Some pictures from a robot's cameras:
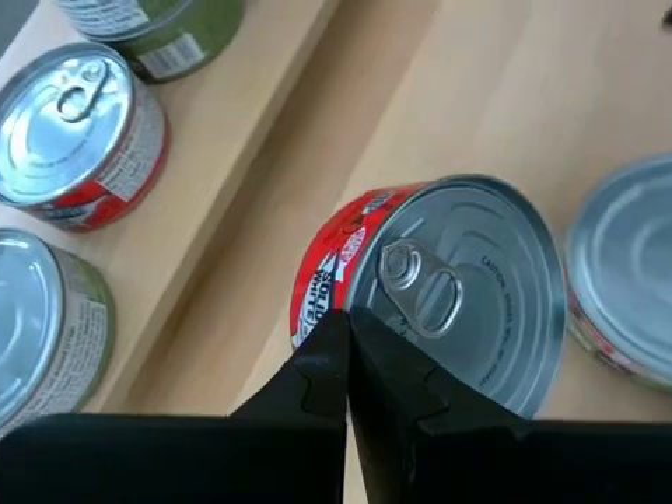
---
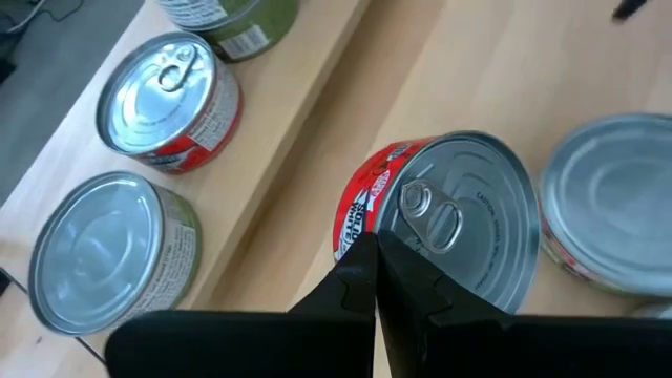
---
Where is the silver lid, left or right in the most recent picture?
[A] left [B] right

[B]

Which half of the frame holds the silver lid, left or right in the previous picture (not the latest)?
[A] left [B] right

[B]

